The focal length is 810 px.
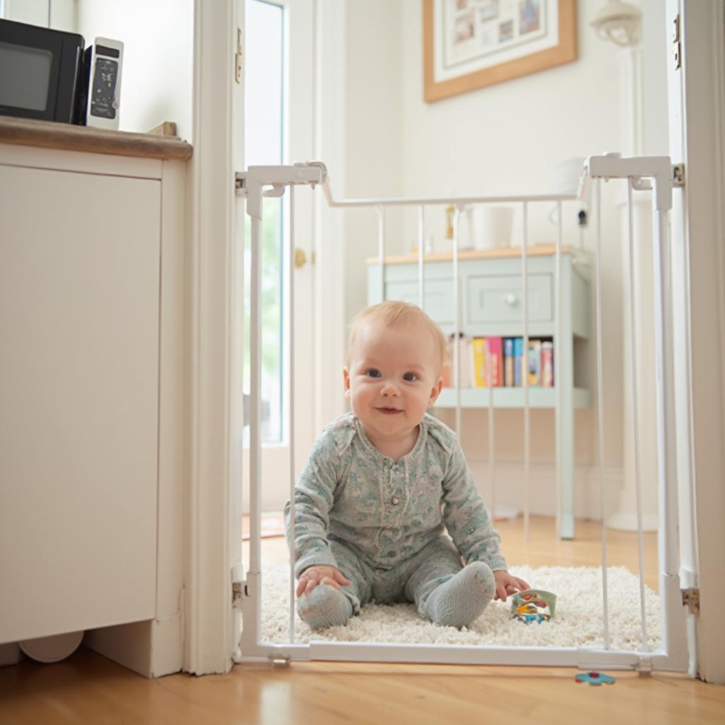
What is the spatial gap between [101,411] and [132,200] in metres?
0.33

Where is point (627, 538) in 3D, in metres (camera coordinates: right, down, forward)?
(0.84, 0.56, 2.55)

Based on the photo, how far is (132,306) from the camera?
1.25 metres

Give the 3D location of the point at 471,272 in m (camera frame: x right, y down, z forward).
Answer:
(0.38, -0.31, 2.80)

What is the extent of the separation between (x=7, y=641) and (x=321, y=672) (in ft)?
1.51

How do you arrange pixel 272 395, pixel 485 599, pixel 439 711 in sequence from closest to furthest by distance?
pixel 439 711
pixel 485 599
pixel 272 395

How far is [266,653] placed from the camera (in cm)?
128

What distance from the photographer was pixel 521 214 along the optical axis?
10.3ft

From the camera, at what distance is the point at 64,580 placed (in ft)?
3.88

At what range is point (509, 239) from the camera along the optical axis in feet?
9.59

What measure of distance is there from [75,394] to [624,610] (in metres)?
1.08

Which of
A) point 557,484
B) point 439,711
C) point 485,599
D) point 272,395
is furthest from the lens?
point 272,395

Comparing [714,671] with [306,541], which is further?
[306,541]

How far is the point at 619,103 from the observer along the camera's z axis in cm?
292

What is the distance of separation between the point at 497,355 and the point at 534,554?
772 mm

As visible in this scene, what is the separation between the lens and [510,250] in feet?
8.95

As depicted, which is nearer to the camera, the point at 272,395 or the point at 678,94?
the point at 678,94

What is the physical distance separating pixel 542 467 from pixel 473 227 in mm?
964

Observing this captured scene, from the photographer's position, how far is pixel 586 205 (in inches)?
116

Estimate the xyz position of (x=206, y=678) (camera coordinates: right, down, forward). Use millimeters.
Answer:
(-238, 483, 1230)

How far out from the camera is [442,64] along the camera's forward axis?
3371 mm

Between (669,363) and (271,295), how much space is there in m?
2.16
